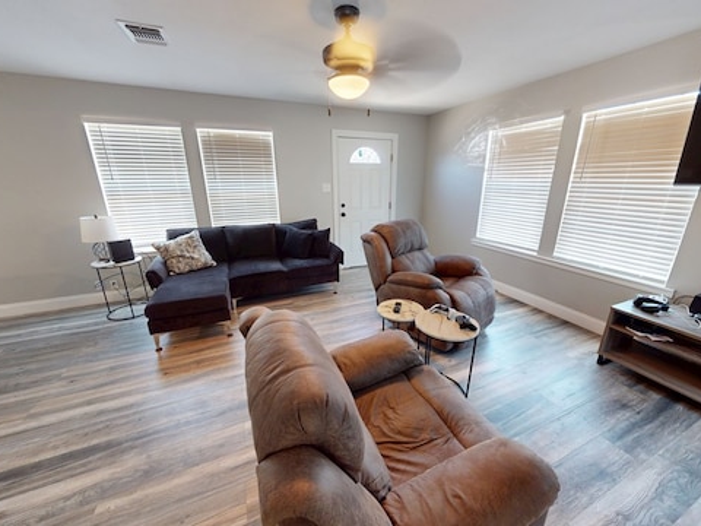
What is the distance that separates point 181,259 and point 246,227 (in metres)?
0.84

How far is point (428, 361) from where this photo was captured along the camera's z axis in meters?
2.21

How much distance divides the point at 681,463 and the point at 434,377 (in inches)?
52.9

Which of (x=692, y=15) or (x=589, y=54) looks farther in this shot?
(x=589, y=54)

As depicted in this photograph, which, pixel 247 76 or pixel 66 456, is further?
pixel 247 76

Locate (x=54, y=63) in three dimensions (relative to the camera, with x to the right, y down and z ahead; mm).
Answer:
(-2577, -1735, 2535)

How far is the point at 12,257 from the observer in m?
3.04

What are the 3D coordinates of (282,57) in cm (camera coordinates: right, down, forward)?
(-57, -172, 243)

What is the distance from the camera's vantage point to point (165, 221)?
3601mm

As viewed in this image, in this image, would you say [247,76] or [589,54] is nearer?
[589,54]

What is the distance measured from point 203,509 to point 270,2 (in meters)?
2.65

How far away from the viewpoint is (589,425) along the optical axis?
1.67 m

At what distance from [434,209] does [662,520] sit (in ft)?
12.9

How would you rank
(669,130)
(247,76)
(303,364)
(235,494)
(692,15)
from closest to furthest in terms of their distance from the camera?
(303,364) < (235,494) < (692,15) < (669,130) < (247,76)

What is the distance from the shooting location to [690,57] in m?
1.97

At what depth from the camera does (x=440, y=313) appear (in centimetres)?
207

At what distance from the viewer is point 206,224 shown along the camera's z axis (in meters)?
3.78

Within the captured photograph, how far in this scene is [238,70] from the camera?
271cm

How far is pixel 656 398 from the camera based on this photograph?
1884 millimetres

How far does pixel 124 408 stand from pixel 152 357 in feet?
1.91

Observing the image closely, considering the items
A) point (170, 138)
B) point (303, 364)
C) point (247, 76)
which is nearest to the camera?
point (303, 364)

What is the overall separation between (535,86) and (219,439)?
4118 mm

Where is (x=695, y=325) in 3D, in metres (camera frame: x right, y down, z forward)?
(2.21, 0.40, 1.82)
